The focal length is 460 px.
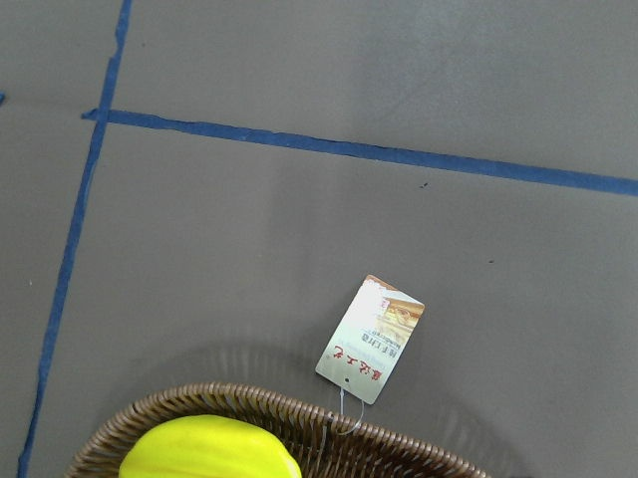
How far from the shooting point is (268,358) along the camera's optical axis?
0.309 meters

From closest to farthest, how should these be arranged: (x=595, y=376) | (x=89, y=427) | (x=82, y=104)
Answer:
1. (x=595, y=376)
2. (x=89, y=427)
3. (x=82, y=104)

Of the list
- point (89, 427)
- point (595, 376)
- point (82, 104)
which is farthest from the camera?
point (82, 104)

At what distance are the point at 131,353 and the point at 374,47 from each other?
274mm

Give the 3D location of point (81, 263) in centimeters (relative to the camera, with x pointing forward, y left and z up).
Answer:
(33.8, 17.5, -1.9)

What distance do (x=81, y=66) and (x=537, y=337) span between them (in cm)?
38.0

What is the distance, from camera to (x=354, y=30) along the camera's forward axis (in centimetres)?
32.3

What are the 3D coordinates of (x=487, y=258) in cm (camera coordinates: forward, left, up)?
(29.4, -10.7, -1.3)

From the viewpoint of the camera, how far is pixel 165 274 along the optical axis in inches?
12.88

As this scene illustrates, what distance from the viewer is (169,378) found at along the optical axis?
0.319m

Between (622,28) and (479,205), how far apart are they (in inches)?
5.79

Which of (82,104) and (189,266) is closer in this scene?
(189,266)

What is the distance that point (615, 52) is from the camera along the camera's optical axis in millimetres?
295

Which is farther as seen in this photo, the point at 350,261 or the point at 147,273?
the point at 147,273

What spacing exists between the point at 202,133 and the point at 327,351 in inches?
6.96

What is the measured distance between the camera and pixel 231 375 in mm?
312

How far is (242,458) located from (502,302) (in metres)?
0.181

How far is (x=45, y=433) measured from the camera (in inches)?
12.95

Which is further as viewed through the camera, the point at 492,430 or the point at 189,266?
the point at 189,266

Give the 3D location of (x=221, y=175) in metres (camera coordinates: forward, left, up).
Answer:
(0.328, 0.070, 0.044)

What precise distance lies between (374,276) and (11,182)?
0.287 meters

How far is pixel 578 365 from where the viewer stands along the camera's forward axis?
11.04 inches

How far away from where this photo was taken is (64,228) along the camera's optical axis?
34.3cm
